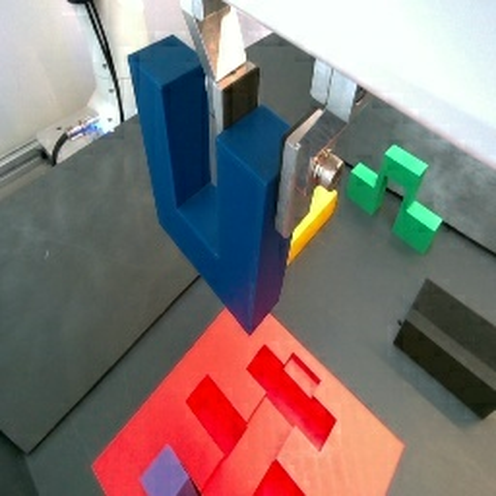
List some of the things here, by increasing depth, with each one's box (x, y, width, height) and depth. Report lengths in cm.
1. red puzzle board: [93, 310, 310, 186], 34.2 cm
2. black rectangular block: [395, 281, 101, 137], 42.3 cm
3. green block: [380, 145, 48, 57], 48.4 cm
4. green block: [393, 202, 49, 52], 50.1 cm
5. yellow block: [287, 186, 50, 78], 53.0 cm
6. green block: [347, 163, 39, 52], 55.2 cm

